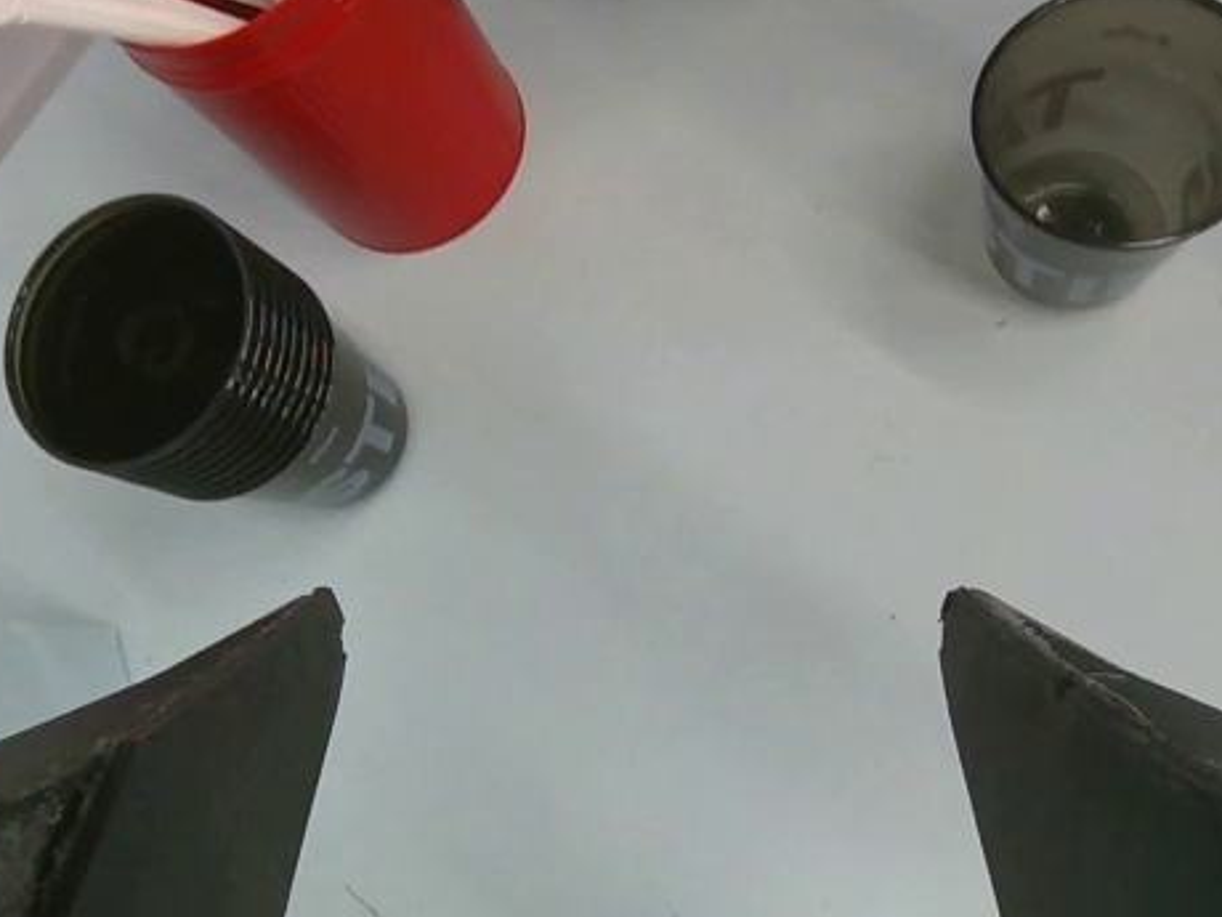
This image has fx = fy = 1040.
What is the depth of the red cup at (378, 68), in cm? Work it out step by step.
Real span ≈ 9.3 cm
Edge pixels: (266, 165), (457, 1)
Span in pixels = sqrt((457 - 266)^2 + (165 - 1)^2) = 252 px
Depth = focal length * real span / span in pixels = 1040 * 9.3 / 252 = 38.4 cm
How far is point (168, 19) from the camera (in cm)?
31.8
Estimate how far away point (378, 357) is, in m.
0.453
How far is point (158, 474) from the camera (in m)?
0.319
